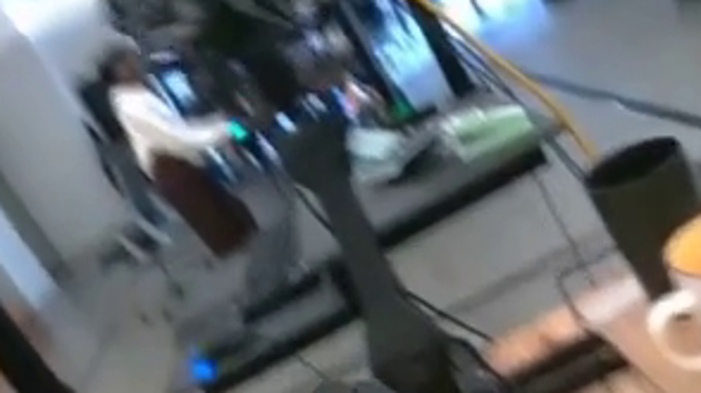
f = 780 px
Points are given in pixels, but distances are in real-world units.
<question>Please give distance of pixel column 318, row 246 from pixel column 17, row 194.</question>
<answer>approx. 4.20 meters</answer>
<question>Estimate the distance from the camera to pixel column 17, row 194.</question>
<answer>approx. 4.98 meters</answer>
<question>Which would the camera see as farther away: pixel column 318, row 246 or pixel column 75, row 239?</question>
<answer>pixel column 75, row 239</answer>
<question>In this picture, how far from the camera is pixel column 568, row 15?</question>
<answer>approx. 5.48 meters</answer>
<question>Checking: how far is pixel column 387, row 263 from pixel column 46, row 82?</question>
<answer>approx. 4.62 meters</answer>
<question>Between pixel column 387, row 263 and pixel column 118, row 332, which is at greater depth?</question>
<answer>pixel column 118, row 332</answer>
